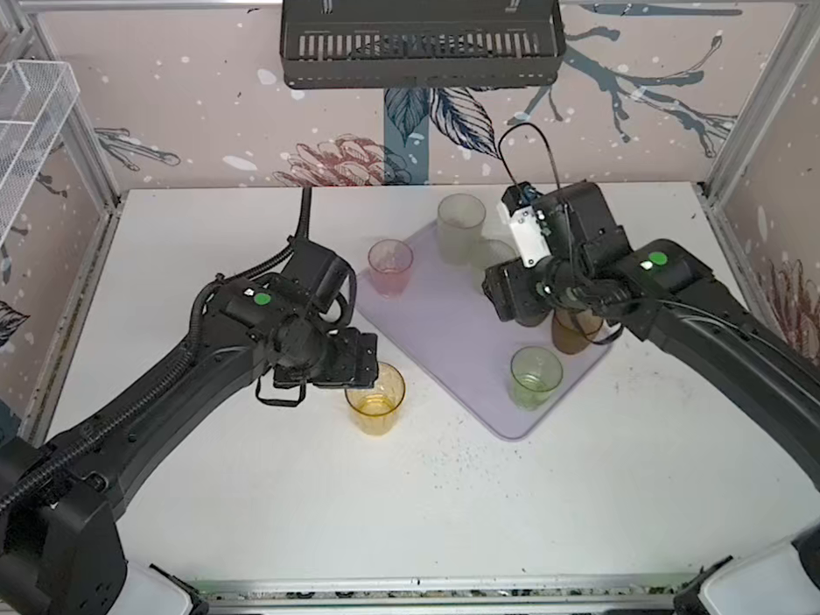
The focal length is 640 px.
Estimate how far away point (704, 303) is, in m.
0.53
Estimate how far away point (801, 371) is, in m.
0.48
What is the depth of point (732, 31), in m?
1.01
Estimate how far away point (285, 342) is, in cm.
58.7
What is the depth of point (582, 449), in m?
0.90
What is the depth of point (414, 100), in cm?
112.8
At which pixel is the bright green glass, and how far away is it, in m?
(536, 374), 0.958 m
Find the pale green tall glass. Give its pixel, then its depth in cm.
(459, 213), 105.8 cm
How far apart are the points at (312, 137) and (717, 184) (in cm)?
78.3
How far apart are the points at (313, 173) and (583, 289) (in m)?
0.74
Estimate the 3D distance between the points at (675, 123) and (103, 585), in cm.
112.1
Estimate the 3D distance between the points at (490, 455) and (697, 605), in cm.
31.0
